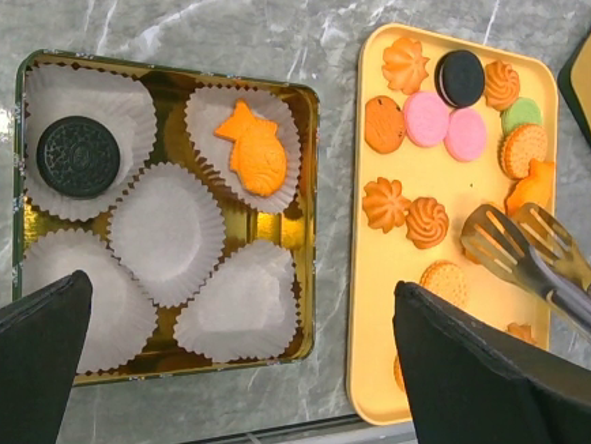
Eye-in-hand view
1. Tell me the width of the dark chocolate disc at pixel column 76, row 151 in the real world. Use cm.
Probably around 4.4 cm.
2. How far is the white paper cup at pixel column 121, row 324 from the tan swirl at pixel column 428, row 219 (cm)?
It's about 25.0 cm.
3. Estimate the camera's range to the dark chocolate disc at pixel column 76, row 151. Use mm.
I'd say 295 mm.
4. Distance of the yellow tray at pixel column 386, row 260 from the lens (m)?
I'd say 0.417 m.
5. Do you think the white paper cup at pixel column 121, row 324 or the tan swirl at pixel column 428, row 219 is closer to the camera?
I'd say the white paper cup.
